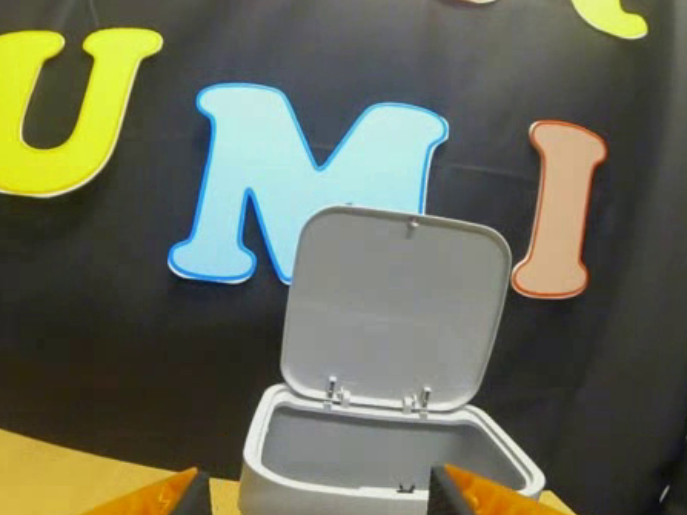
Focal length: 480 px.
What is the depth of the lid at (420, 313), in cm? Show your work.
True span ≈ 19.1 cm
Endpoints: (289, 296), (496, 323)
Span in pixels = √((496 − 289)² + (323 − 296)²) = 209 px
Depth = focal length × true span ÷ span in pixels = 480 × 19.1 ÷ 209 = 43.9 cm
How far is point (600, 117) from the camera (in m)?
0.679
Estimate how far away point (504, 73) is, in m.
0.661
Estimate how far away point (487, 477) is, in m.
0.344
